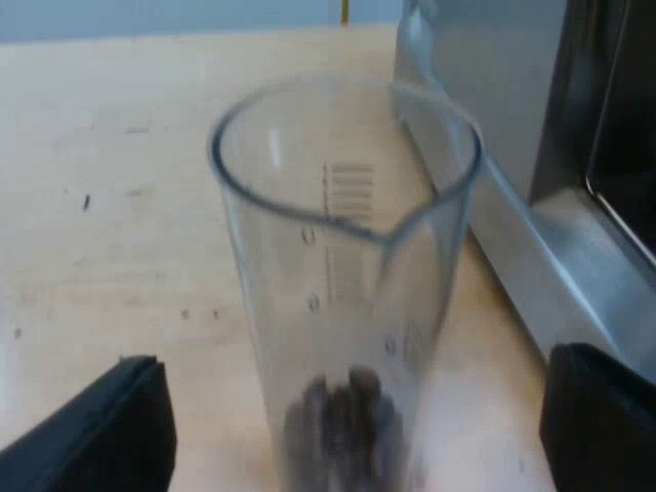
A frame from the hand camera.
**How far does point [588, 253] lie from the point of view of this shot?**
~18.6 cm

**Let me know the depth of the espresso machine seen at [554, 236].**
~19.5 cm

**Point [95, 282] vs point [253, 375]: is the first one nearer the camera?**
No

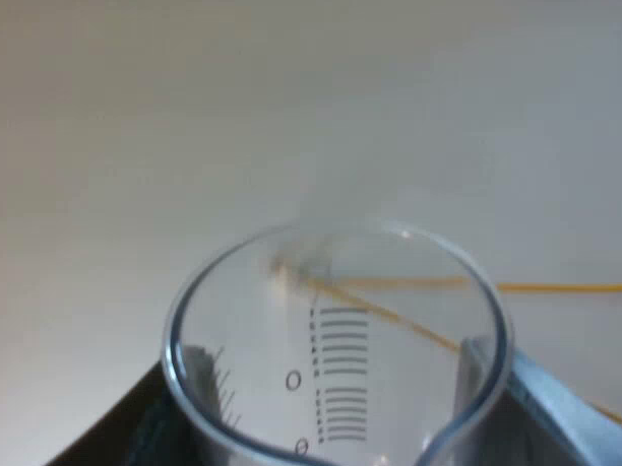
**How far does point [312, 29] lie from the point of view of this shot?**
~77.8 cm

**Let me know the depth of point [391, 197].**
~89.0 cm

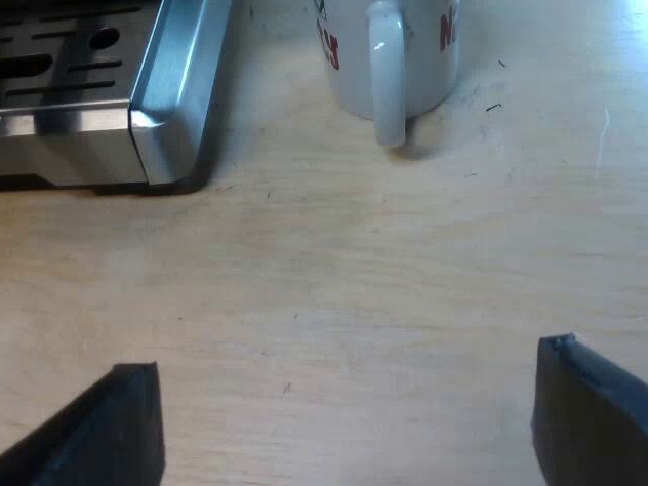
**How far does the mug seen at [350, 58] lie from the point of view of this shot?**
~34.0 cm

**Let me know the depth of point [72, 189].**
~38.6 cm

